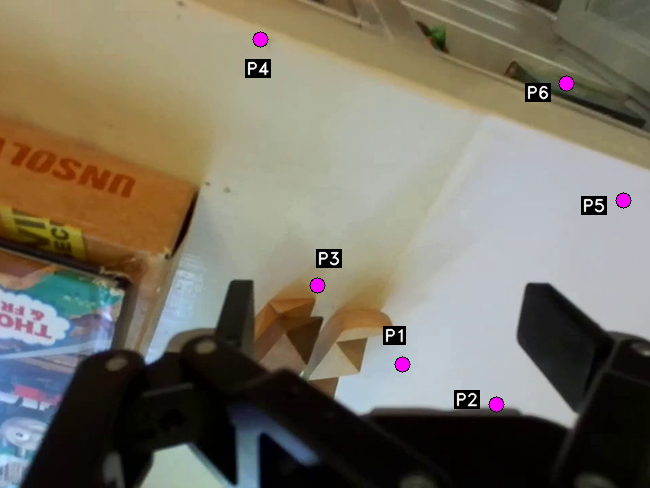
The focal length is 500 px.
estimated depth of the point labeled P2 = 32.9cm
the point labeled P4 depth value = 18.7cm
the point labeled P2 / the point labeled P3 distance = 15.5cm
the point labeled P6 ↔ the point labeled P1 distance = 70.0cm
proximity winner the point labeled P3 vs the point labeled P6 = The point labeled P3
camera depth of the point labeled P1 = 30.4cm
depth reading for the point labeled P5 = 23.8cm
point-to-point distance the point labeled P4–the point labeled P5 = 17.9cm
